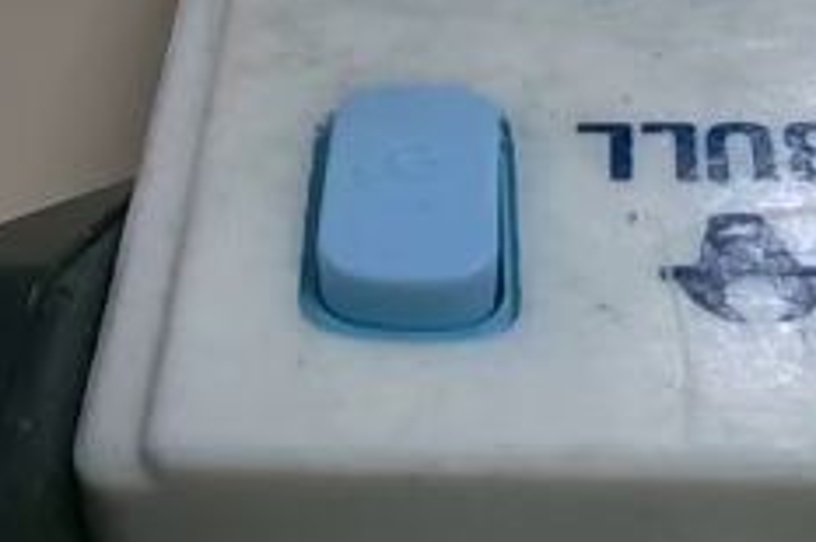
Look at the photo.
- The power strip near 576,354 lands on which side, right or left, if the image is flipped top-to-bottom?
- Right.
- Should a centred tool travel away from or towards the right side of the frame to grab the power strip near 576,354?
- Towards.
